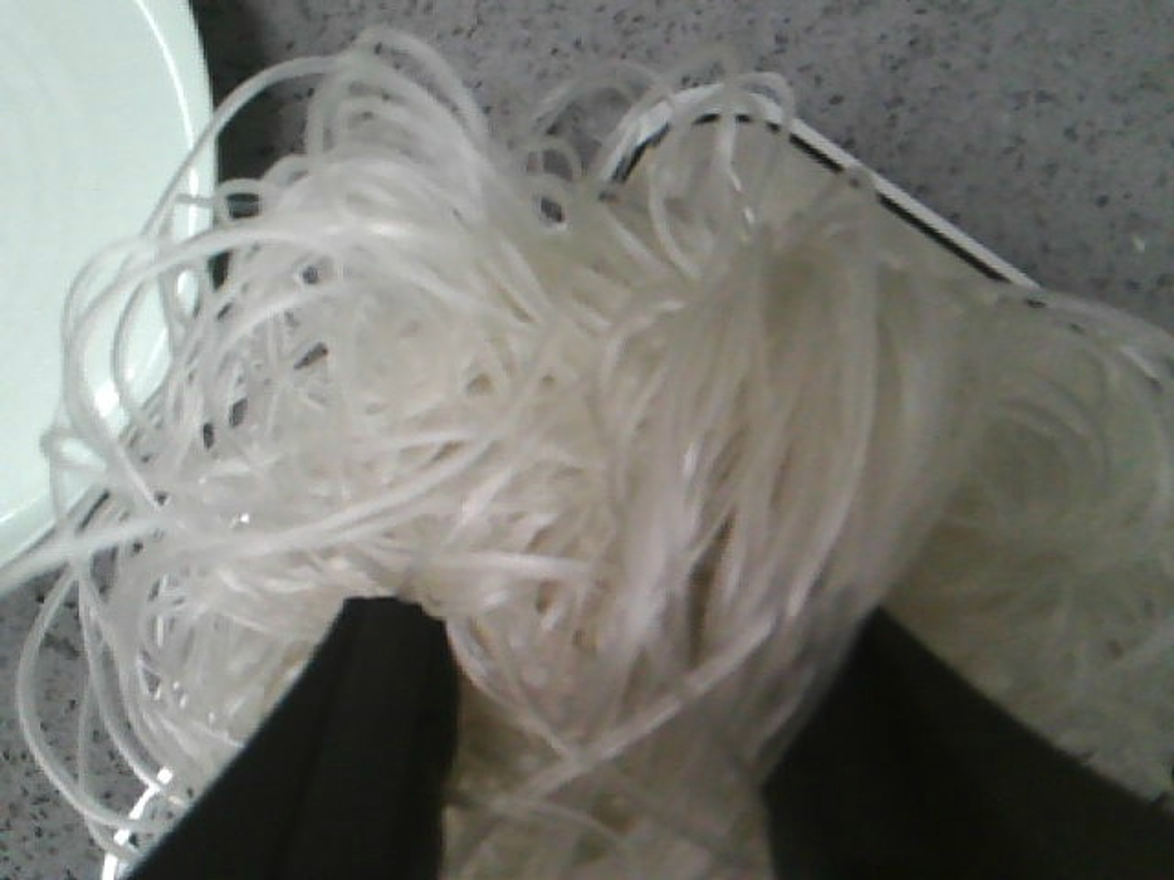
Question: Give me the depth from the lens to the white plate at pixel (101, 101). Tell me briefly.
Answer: The white plate at pixel (101, 101) sits about 19.4 centimeters away.

